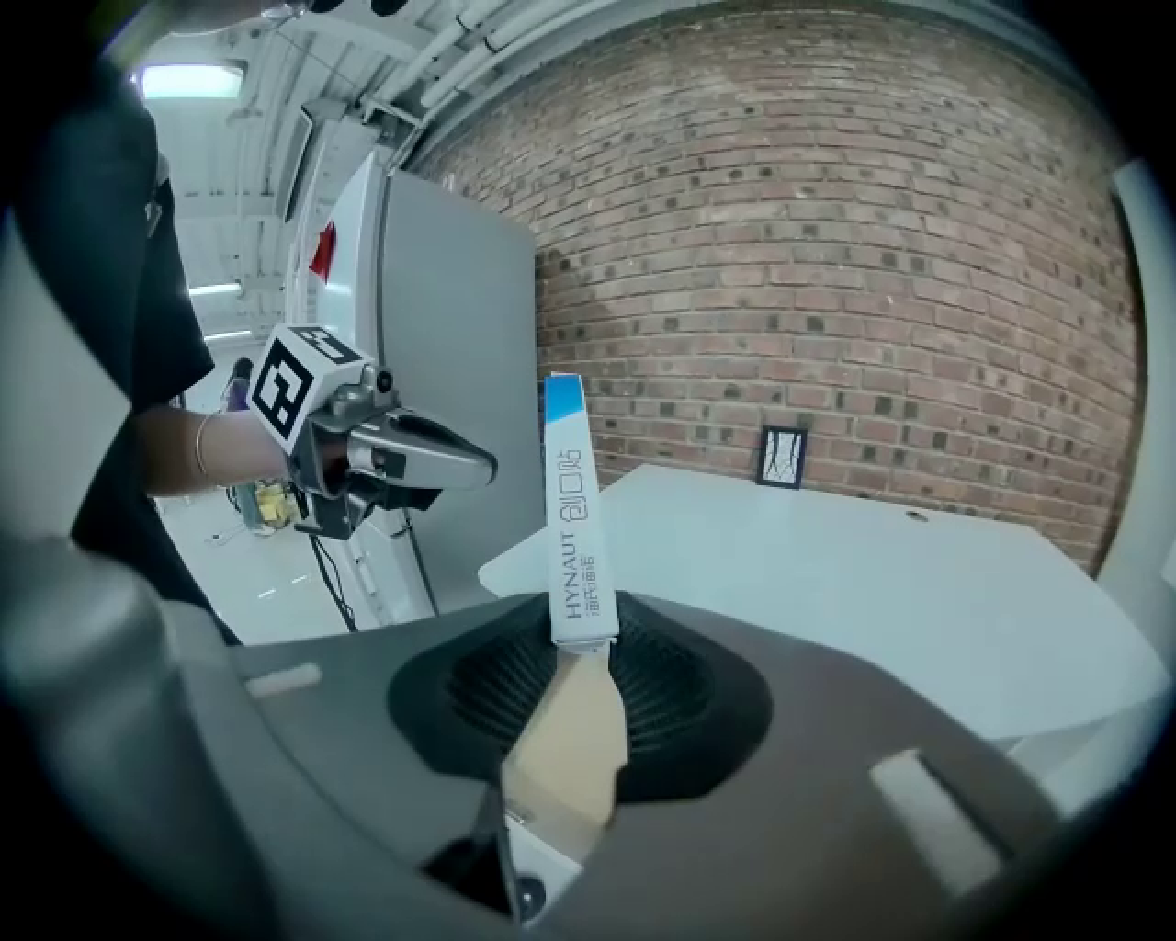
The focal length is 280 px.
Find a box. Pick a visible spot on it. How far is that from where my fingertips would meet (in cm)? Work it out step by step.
Where the fingertips would meet: at (570, 591), depth ~ 10.7 cm
Box: at (574, 535), depth ~ 11.1 cm
Ahead = object depth - fingertip depth = 11.1 - 10.7 = 0.4 cm
Right of the fingertips ~ 0.1 cm
Down from the fingertips ~ -2.3 cm
Distance = sqrt(ahead**2 + right**2 + down**2) = sqrt(0.4**2 + 0.1**2 + (-2.3)**2) = 2.3 cm
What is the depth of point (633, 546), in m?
0.43
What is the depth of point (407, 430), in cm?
20.8
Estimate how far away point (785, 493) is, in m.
0.59
